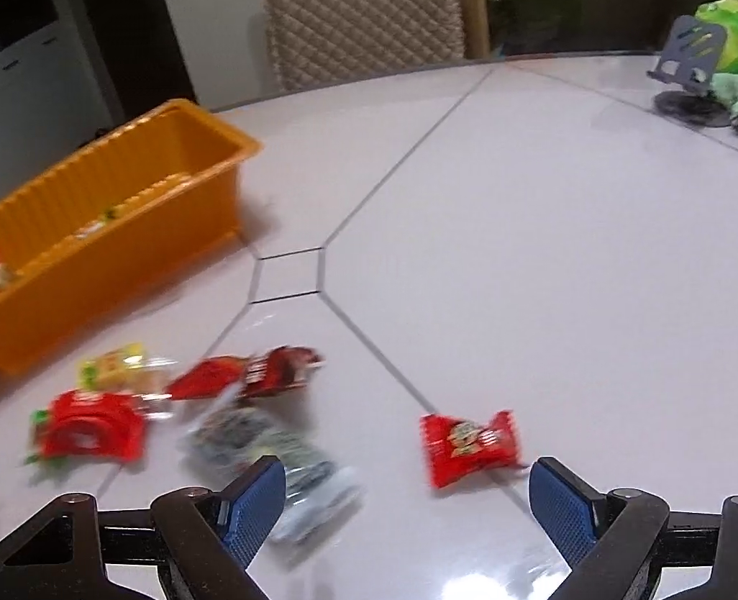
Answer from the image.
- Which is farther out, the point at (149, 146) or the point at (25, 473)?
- the point at (149, 146)
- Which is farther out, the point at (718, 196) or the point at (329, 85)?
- the point at (329, 85)
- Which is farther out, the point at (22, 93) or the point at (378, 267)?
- the point at (22, 93)
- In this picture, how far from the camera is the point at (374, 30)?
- 109.3 cm
